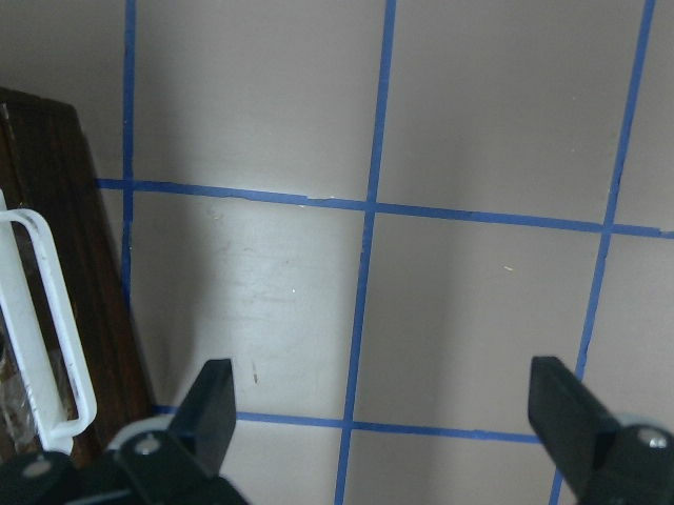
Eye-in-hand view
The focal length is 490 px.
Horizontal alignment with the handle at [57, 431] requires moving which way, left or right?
left
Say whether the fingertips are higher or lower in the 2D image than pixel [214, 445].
higher
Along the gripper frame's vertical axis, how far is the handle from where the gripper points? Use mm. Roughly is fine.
125 down
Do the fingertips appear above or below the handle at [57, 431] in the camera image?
above
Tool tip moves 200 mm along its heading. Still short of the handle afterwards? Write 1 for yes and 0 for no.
0
